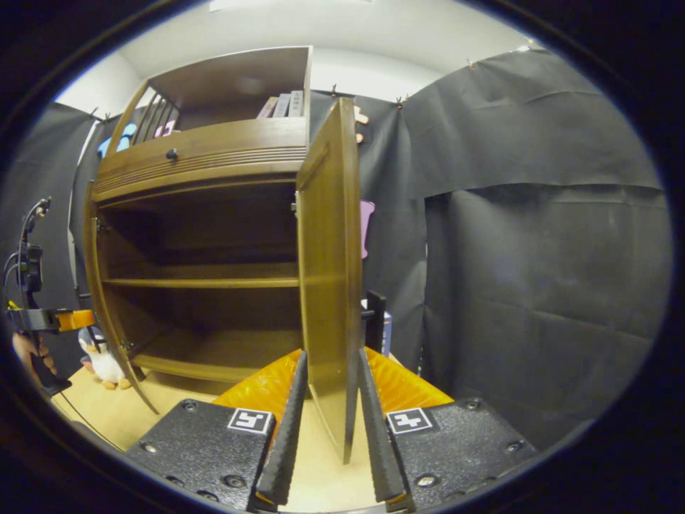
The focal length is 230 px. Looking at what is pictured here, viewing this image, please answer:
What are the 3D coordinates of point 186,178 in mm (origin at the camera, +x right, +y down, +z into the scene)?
(-298, -176, 341)

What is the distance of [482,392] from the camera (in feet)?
1.941

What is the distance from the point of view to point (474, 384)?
63.7 centimetres

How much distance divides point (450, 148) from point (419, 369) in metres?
1.355

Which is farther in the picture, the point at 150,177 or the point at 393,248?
the point at 393,248

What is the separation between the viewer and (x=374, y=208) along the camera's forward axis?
44.19 inches

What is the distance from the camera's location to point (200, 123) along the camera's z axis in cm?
64.3

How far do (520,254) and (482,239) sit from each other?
0.514 ft

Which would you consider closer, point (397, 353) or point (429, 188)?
point (429, 188)

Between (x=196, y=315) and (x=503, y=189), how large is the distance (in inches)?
47.97

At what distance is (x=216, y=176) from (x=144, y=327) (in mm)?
630

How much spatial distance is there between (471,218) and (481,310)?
0.366 meters

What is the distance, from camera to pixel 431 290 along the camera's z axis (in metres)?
1.096

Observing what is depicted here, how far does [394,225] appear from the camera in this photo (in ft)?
3.787

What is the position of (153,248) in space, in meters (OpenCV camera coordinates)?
(-0.666, -0.041, 0.606)

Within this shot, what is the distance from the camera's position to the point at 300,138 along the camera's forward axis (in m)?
0.390

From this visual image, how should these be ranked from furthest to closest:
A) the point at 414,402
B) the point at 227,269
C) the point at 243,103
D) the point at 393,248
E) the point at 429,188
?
1. the point at 393,248
2. the point at 429,188
3. the point at 243,103
4. the point at 227,269
5. the point at 414,402

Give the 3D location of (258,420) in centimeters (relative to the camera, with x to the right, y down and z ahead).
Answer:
(-2.9, 6.7, 5.8)

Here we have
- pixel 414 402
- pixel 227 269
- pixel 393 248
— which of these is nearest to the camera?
pixel 414 402

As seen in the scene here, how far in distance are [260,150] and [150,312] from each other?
71.2 cm

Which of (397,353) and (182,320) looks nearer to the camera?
(182,320)

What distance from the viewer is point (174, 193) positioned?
0.362 m

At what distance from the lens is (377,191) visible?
111.0 centimetres
